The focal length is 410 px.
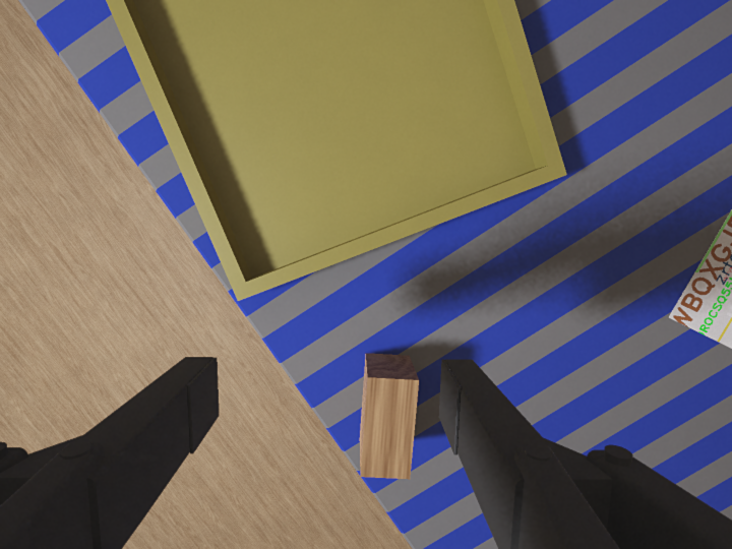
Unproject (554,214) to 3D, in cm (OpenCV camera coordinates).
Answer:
(9.4, -3.0, 20.4)

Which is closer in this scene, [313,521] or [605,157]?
[605,157]

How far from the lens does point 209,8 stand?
184 mm

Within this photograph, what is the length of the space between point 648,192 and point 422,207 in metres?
0.113

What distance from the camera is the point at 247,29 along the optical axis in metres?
0.185

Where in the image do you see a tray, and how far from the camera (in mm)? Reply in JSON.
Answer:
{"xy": [339, 120], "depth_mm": 192}

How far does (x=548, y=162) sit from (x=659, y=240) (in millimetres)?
77

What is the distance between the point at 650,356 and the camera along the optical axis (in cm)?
21.6

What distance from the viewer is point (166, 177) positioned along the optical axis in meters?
0.196

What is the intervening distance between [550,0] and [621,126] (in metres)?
0.068

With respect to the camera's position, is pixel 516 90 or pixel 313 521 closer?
pixel 516 90

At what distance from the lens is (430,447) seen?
0.220 metres

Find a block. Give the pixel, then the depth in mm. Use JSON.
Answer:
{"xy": [387, 416], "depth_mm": 182}

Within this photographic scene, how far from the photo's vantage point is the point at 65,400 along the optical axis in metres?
1.187

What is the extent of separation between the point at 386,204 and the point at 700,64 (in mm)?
164

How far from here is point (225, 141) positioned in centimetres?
19.2

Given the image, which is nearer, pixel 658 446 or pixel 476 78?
pixel 476 78

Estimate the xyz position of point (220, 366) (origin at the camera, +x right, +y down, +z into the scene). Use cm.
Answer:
(-42.2, 26.6, 118.5)

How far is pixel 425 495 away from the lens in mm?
223
